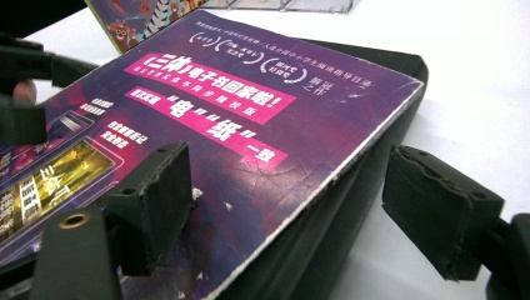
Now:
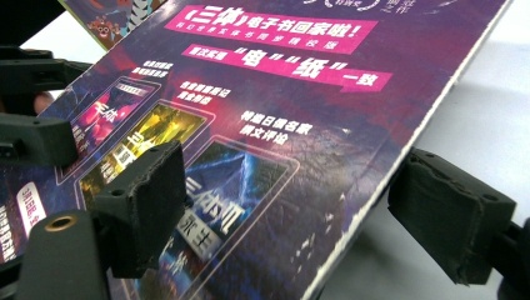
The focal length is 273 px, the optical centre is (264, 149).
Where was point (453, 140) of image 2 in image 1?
hidden
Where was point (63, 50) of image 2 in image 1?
[73, 46]
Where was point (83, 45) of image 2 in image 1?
[95, 44]
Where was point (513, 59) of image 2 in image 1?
[503, 108]
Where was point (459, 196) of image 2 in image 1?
on the gripper
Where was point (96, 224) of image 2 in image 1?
on the gripper
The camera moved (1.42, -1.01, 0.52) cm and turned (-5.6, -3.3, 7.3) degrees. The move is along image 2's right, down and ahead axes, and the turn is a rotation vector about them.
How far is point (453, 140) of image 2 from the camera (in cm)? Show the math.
In image 1: hidden, so can't triangulate
Estimated depth ≈ 13.1 cm
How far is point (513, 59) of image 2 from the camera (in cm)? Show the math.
In image 1: (503, 108)
Lens distortion: small
Corrected for the turn = (503, 108) rotated by (5.6, 3.3, -7.3) degrees = (530, 43)
Parallax in x = 530 − 513 = 17 px
Pixels from centre = 530 − 264 = 266 px
Depth = (focal length × move right − pixels from centre × move ahead) ÷ parallax = (273 × 1.42 − 266 × 0.52) ÷ 17 = (387.66 − 138.32) ÷ 17 = 249.34 ÷ 17 = 14.7 cm
